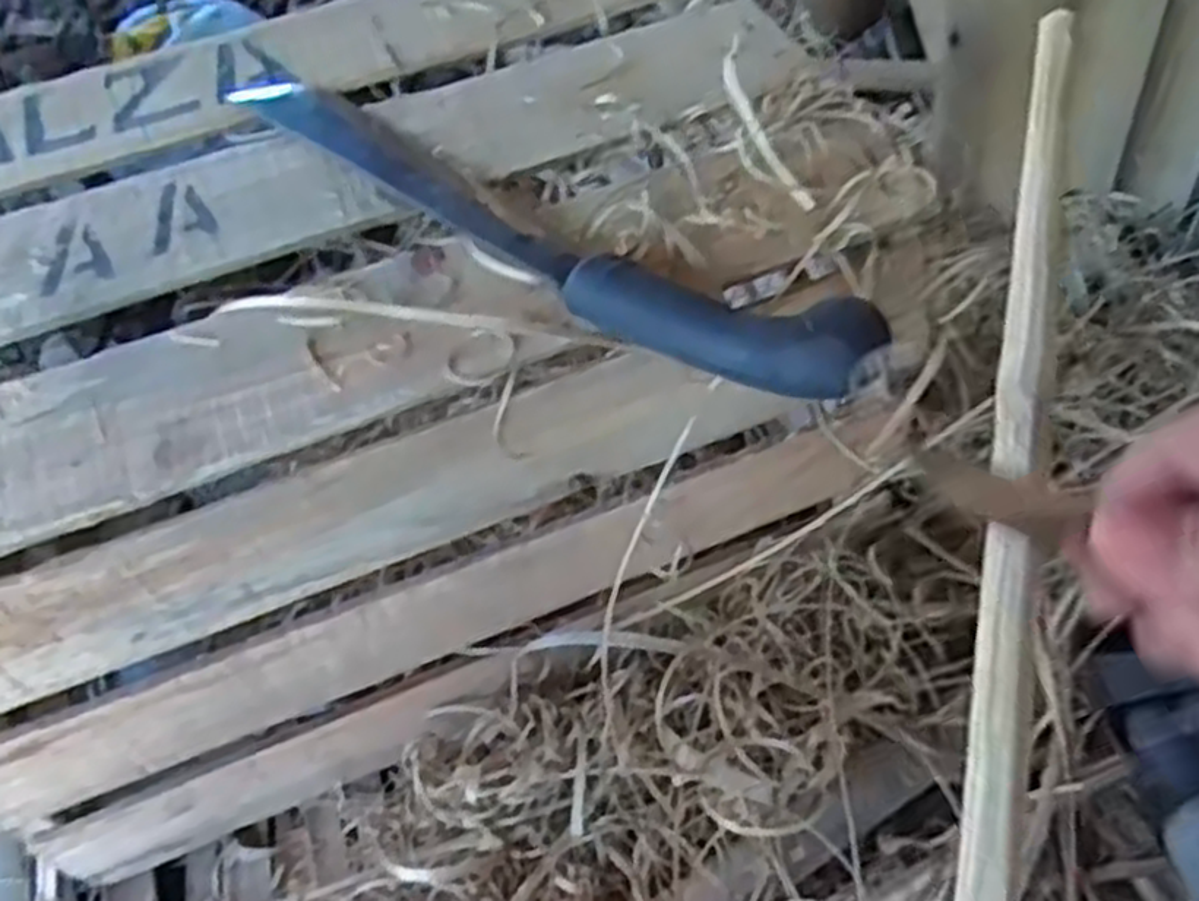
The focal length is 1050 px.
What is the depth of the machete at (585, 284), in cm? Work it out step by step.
Endpoints: (225, 98), (877, 352)
Actual size ≈ 34.5 cm
Apparent size = √((877 − 225)² + (352 − 98)²) = 700 px
Distance from the camera = focal length × actual size ÷ apparent size = 1050 × 34.5 ÷ 700 = 51.8 cm
